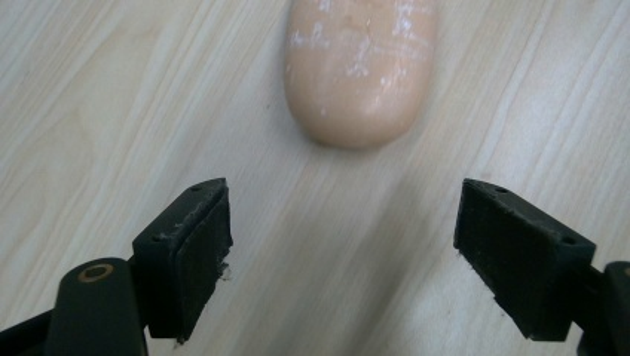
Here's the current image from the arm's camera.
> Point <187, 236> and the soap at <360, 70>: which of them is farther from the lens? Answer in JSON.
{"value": "soap at <360, 70>"}
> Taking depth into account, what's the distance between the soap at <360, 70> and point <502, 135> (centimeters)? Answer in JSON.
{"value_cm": 6.9}
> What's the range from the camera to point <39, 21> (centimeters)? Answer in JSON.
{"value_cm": 15.8}
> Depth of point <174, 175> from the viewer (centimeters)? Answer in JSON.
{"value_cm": 14.2}
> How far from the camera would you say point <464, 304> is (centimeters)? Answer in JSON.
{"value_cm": 12.7}
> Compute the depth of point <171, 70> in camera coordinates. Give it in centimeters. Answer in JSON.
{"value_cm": 14.9}
